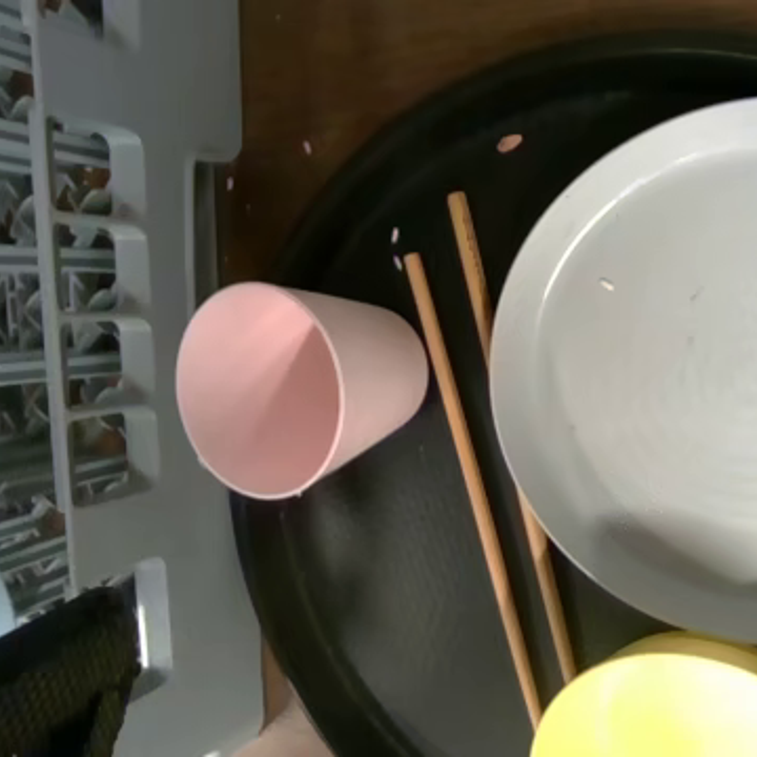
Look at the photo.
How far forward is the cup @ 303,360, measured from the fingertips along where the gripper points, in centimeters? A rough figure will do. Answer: 19 cm
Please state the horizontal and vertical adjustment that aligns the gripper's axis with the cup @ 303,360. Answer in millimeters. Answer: 64 mm left; 41 mm down
